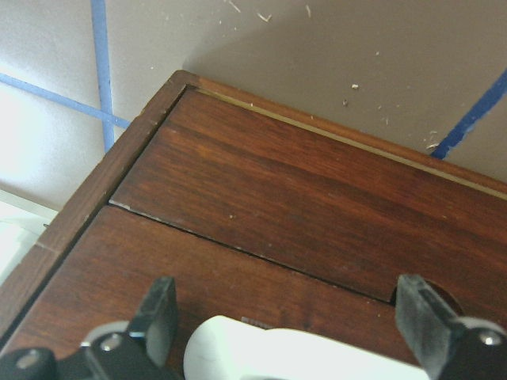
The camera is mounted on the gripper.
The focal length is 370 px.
State the gripper-frame displacement from the fingertips to the drawer @ (x=142, y=261). (Unit: centimetres)
left 6.1, up 0.8, back 0.1
How far is the white bar handle @ (x=293, y=357) from my fingertips (centimetres)? Just the number.
3.1
